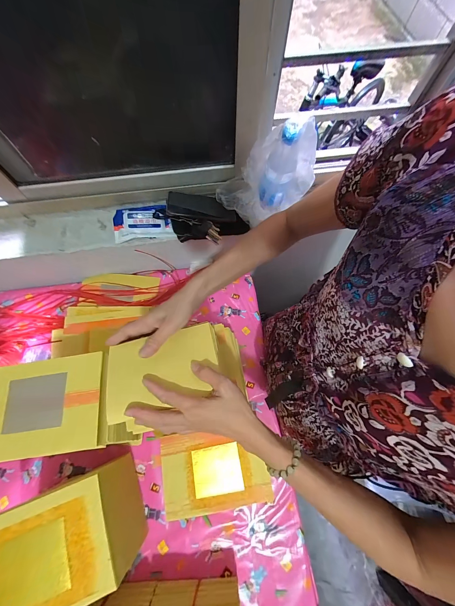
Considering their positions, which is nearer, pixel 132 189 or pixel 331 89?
pixel 132 189

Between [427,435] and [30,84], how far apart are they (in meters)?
1.049

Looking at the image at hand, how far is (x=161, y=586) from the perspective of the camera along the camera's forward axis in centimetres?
46.5

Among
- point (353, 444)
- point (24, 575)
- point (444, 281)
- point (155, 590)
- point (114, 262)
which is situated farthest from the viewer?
point (114, 262)

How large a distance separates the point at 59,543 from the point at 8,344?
0.499m

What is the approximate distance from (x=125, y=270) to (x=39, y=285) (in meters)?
0.276

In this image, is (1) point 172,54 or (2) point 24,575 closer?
(1) point 172,54

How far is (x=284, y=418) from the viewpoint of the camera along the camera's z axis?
0.452 m

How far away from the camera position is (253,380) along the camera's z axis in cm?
61.0

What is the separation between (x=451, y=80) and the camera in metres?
0.491

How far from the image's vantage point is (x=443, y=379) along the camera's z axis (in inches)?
6.71

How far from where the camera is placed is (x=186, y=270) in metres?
0.728

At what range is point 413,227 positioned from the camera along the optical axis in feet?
0.639

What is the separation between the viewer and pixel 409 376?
0.193m

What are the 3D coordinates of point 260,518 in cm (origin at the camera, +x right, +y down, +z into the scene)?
(7.1, 46.6, 51.0)

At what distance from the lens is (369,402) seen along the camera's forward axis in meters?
0.226

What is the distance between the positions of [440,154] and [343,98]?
1.703 m

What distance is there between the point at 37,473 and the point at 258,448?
57.3 centimetres

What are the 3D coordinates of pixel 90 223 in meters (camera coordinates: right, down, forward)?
(-0.366, -0.211, 0.630)

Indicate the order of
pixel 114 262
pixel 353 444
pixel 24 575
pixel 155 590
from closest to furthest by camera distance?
pixel 353 444 → pixel 24 575 → pixel 155 590 → pixel 114 262

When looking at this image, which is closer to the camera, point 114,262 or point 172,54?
point 172,54

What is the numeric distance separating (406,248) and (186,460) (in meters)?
0.575

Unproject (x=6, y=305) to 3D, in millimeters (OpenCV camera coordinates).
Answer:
(-637, 6, 681)
